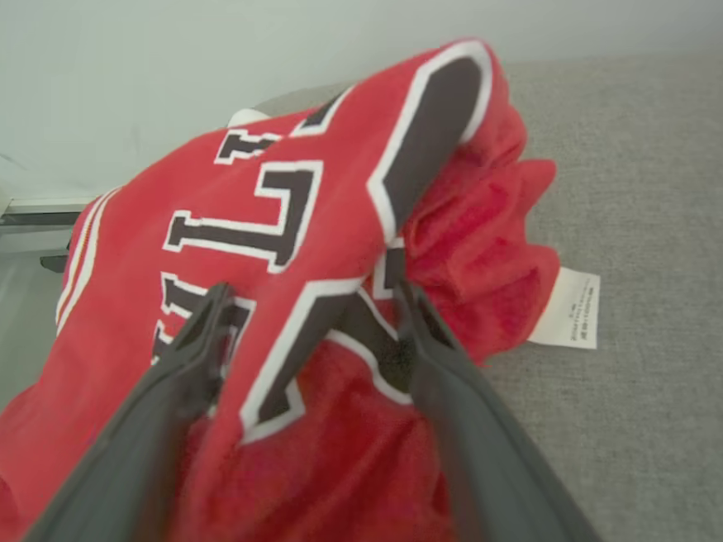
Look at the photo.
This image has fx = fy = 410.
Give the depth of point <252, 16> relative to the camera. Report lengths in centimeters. 34.7 cm
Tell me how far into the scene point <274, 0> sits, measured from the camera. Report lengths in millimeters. 335 mm
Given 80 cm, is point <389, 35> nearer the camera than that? Yep
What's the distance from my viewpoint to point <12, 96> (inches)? 17.2 in
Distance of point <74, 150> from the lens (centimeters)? 51.3 cm
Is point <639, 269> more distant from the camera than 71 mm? Yep
